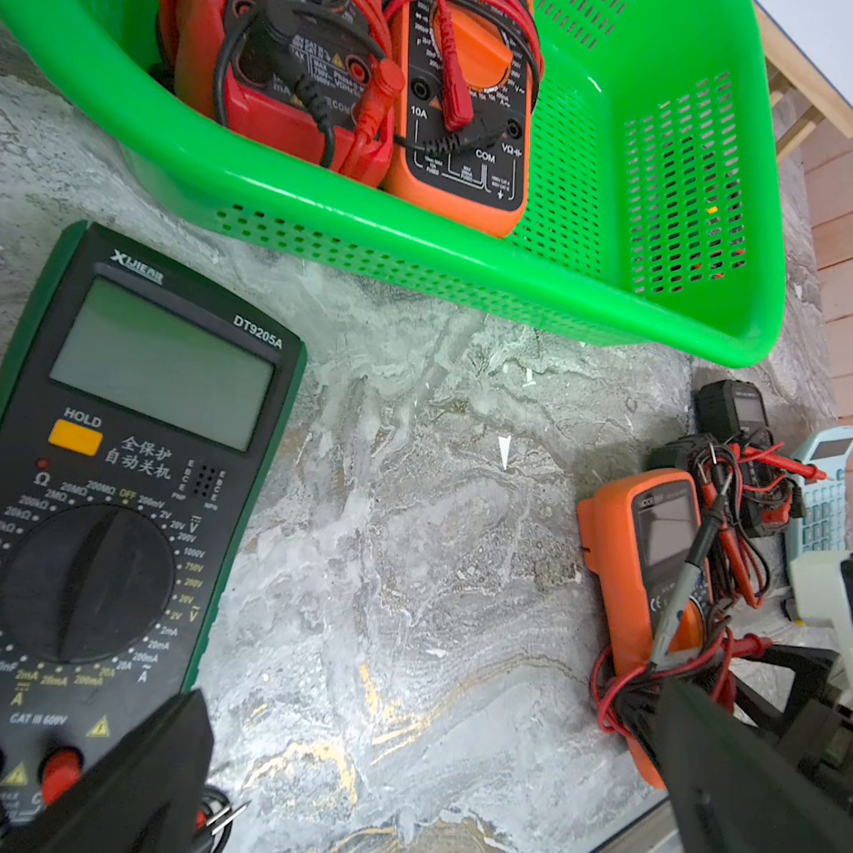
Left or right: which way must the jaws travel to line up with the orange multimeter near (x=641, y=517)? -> right
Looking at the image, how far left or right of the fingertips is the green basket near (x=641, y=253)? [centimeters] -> right by 14.9 cm
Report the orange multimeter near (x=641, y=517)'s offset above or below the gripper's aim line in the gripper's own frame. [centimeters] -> down by 7.8 cm
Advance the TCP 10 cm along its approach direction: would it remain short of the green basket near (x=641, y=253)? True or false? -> true
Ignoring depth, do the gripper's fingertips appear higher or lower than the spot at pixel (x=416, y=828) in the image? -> higher
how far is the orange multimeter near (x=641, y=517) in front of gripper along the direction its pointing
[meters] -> approximately 0.167 m
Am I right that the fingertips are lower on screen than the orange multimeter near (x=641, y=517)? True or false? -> true
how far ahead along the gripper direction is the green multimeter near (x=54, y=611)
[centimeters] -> approximately 3.9 cm
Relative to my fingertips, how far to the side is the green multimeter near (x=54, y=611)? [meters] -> left by 0.109 m
